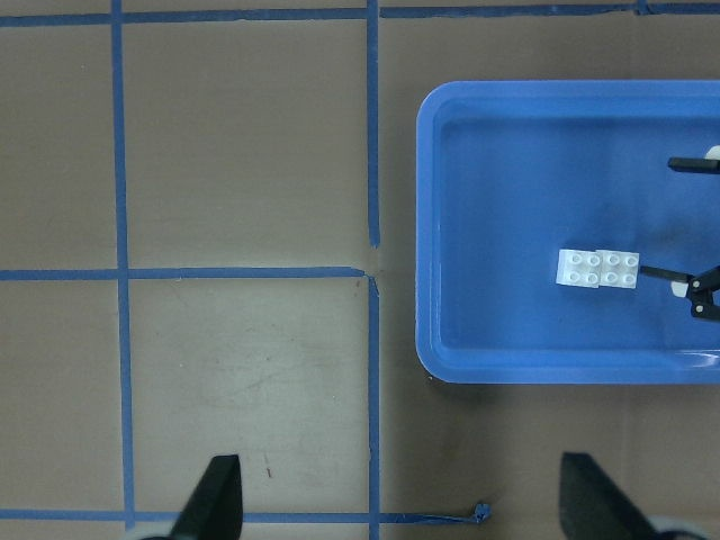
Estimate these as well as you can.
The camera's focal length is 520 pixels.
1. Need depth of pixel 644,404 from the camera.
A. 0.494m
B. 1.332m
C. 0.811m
A
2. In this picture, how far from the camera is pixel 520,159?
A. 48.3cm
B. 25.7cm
A
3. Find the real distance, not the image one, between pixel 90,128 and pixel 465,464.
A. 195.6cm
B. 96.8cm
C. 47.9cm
C
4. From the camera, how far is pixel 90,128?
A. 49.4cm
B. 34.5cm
A
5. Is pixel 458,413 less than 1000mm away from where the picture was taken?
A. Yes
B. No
A
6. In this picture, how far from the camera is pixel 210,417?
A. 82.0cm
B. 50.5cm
B
